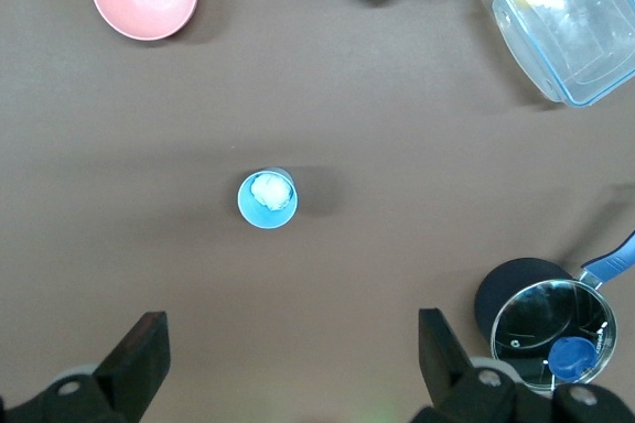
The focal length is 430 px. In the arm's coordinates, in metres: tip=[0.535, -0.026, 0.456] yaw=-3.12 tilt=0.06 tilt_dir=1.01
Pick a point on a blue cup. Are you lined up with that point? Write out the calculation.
Blue cup: at (268, 199)
Going straight down, the gripper lands at: (322, 149)
Offset right in the image ~ -0.078 m
Offset up in the image ~ -0.069 m
Image right, in the arm's axes = (cos(yaw), sin(yaw)) = (cos(-3.12), sin(-3.12)) = (-1.000, -0.022)
Image up, in the arm's axes = (-sin(yaw), cos(yaw)) = (0.022, -1.000)
Move = offset right * image right + offset up * image up = -0.078 * (-1.000, -0.022) + (-0.069) * (0.022, -1.000) = (0.076, 0.071) m
Goal = tip + move = (0.535, -0.026) + (0.076, 0.071) = (0.611, 0.045) m
Length of the move = sqrt(0.076**2 + 0.071**2) = 0.104 m
Lined up (within 0.02 m)? 0.104 >= 0.02, so no
